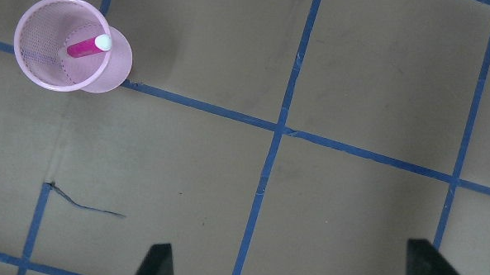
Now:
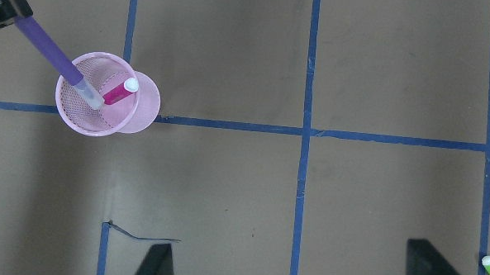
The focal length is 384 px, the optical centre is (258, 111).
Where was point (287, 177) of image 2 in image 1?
[250, 172]
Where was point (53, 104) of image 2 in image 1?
[10, 43]
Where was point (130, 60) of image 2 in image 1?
[106, 14]
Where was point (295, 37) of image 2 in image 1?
[288, 28]
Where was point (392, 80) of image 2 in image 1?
[376, 94]
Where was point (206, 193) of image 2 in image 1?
[162, 172]
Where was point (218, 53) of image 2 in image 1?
[204, 27]
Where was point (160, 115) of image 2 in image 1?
[129, 80]
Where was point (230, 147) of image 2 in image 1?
[197, 129]
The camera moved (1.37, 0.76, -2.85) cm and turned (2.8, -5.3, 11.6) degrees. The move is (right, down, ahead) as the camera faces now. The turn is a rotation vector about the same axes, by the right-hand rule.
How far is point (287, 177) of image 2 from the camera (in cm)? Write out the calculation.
In image 1: (250, 172)
Lens distortion: small
Corrected for the turn = (250, 172) rotated by (-2.8, 5.3, -11.6) degrees = (300, 188)
Parallax in x = 300 - 287 = 13 px
Pixels from centre = 300 - 258 = 42 px
Depth = (focal length × move right - pixels from centre × move ahead) / parallax = (384 × 1.37 - 42 × (-2.85)) / 13 = (526.08 - (-119.7)) / 13 = 645.78 / 13 = 49.7 cm
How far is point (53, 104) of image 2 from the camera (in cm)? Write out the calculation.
In image 1: (10, 43)
Lens distortion: small
Corrected for the turn = (10, 43) rotated by (-2.8, 5.3, -11.6) degrees = (52, 110)
Parallax in y = 110 - 104 = 6 px, too small to triangulate
Depth ≈ 50.6 cm
